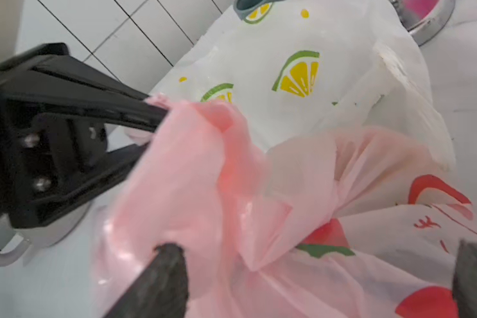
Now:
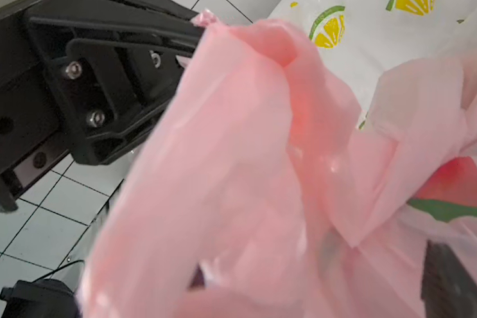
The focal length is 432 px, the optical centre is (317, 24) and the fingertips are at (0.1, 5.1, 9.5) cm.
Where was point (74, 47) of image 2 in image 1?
[40, 120]
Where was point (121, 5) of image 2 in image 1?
[82, 86]
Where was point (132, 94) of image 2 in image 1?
[75, 163]
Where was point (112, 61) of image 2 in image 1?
[63, 133]
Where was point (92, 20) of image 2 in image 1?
[58, 97]
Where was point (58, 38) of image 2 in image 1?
[24, 111]
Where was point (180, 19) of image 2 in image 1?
[134, 99]
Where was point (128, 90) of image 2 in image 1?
[72, 159]
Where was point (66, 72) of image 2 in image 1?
[25, 142]
